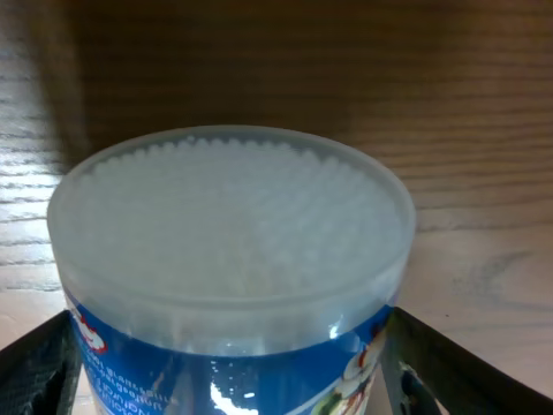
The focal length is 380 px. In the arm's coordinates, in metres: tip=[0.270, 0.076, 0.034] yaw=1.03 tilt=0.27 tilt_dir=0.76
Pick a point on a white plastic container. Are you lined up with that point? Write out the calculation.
White plastic container: at (247, 359)
Spot straight below the gripper: (191, 241)
Error right in the image ≈ 0.000 m
Error up in the image ≈ 0.016 m, after correcting for the viewing angle (in raw pixels, the point is below the landing spot)
Image right, in the arm's axes = (cos(yaw), sin(yaw)) = (cos(1.03), sin(1.03)) = (0.515, 0.857)
Image up, in the arm's axes = (-sin(yaw), cos(yaw)) = (-0.857, 0.515)
Move = error right · image right + error up · image up = 0.000 · (0.515, 0.857) + 0.016 · (-0.857, 0.515) = (-0.014, 0.008) m
New position = tip + move = (0.270, 0.076) + (-0.014, 0.008) = (0.256, 0.084) m
Length of the move = √((-0.014)² + 0.008²) = 0.016 m
Lined up (within 0.02 m)? 0.016 < 0.02, so yes
